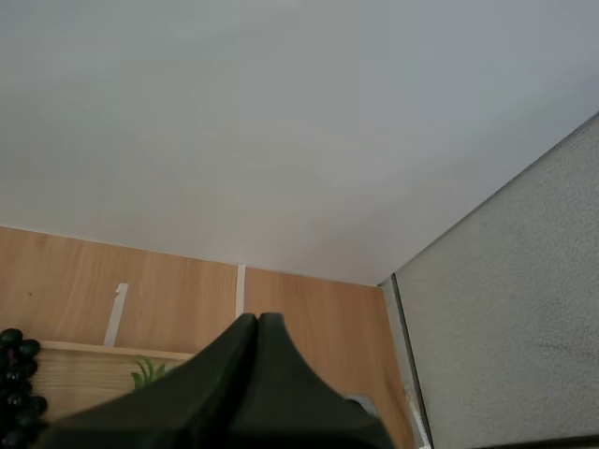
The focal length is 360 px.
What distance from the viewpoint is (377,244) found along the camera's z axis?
0.560 meters

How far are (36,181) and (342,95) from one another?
0.355 m

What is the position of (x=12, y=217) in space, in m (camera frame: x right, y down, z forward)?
(-0.371, -0.014, 0.460)

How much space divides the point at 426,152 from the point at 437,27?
14.2 cm

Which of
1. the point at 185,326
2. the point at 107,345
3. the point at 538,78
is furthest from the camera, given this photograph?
the point at 185,326

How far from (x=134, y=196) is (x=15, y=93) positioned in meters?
0.156

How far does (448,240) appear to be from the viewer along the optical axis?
53.7 centimetres

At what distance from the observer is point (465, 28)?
288mm

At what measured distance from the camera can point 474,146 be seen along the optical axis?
1.304ft

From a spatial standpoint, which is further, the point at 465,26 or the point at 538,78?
the point at 538,78

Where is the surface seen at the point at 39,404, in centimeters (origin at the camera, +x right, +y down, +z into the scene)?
(-26.6, 17.9, 36.5)

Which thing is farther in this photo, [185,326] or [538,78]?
[185,326]

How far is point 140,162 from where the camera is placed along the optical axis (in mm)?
393

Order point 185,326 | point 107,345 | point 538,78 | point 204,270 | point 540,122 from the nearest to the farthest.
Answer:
1. point 538,78
2. point 540,122
3. point 107,345
4. point 185,326
5. point 204,270

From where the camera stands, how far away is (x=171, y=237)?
0.515m

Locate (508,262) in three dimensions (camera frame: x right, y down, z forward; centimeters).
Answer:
(25.3, 4.2, 44.0)

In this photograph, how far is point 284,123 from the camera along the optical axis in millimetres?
359

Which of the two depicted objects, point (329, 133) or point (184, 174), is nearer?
point (329, 133)

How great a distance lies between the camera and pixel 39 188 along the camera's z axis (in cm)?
41.9

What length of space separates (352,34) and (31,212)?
17.30 inches

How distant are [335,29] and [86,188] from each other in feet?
1.088

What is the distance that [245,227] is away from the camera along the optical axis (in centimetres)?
50.4

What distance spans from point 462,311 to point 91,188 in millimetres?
501
